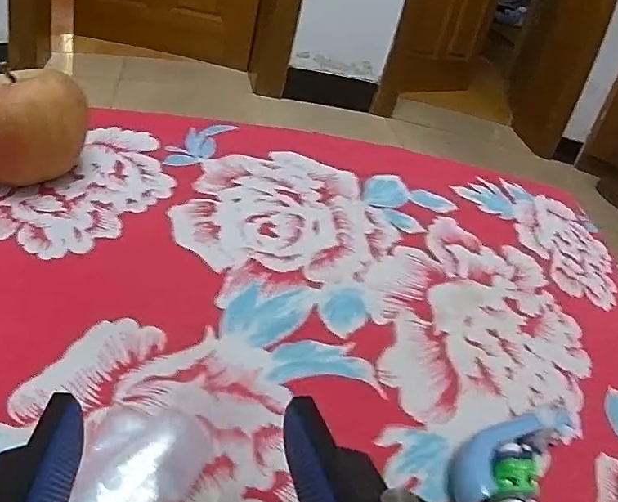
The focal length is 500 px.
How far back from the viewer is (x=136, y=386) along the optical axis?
0.572 ft

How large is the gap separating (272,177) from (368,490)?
0.246 metres

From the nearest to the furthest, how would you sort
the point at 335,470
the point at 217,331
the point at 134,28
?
the point at 335,470 → the point at 217,331 → the point at 134,28

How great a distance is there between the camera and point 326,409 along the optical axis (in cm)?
19.3

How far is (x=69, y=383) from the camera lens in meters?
0.166

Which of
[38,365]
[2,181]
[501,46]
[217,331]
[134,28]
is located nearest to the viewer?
[38,365]

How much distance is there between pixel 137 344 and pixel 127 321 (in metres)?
0.012

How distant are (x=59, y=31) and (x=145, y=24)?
0.440 metres

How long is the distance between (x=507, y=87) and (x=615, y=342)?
9.999 ft

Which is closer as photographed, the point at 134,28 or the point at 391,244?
the point at 391,244

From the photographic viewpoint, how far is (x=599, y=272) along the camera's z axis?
352 mm

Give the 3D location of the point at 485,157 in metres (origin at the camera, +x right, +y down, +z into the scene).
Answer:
(0.727, -0.373, 1.925)

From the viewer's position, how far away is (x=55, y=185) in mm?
251

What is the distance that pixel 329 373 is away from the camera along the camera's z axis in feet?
0.680

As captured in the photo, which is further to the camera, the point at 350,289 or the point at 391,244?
the point at 391,244

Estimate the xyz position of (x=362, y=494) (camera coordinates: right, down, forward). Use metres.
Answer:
(0.011, 0.042, 0.082)

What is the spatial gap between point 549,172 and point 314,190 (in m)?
2.078

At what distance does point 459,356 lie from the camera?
0.238m

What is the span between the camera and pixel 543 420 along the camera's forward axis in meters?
0.196

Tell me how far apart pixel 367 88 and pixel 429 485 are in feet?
5.893

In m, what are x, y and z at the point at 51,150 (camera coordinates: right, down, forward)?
(-0.129, -0.054, 0.228)

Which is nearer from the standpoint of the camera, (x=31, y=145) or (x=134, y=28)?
(x=31, y=145)

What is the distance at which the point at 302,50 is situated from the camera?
5.518 feet
